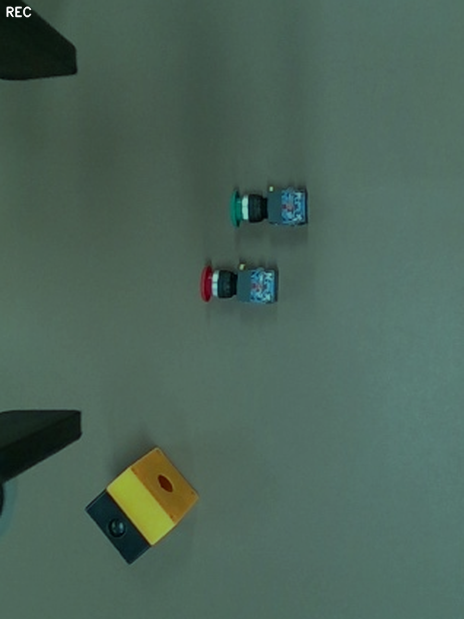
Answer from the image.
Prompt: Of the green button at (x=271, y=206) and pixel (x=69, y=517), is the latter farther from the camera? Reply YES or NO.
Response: YES

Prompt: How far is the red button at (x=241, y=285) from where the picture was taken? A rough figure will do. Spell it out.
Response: five hundred seventy-six millimetres

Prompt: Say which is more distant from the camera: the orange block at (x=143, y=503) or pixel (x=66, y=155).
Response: pixel (x=66, y=155)

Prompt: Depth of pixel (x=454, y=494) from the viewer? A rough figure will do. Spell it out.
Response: five hundred fifty-five millimetres

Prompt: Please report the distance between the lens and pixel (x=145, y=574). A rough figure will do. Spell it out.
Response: six hundred forty-seven millimetres

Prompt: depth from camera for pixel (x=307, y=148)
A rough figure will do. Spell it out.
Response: five hundred eighty millimetres

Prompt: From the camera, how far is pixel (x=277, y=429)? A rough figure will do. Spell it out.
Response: six hundred one millimetres

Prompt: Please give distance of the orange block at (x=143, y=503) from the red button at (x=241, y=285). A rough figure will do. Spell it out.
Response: two hundred thirty-three millimetres

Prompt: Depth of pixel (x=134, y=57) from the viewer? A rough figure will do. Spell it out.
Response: six hundred twenty-four millimetres

